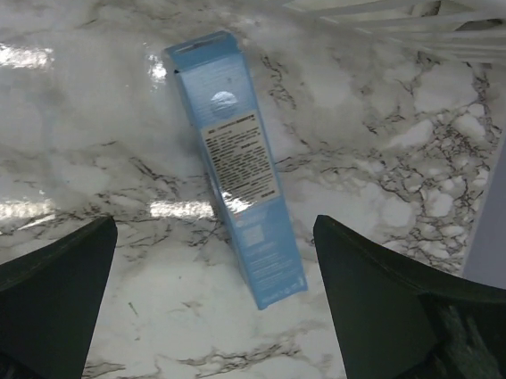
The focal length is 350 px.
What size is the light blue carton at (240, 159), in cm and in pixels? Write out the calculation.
Real span ≈ 17.0 cm
Endpoints: (197, 38), (290, 295)
Apparent span = √((290 − 197)² + (295 − 38)²) = 273 px
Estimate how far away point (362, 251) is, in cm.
9.9
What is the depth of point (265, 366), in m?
0.29
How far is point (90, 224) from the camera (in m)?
0.13
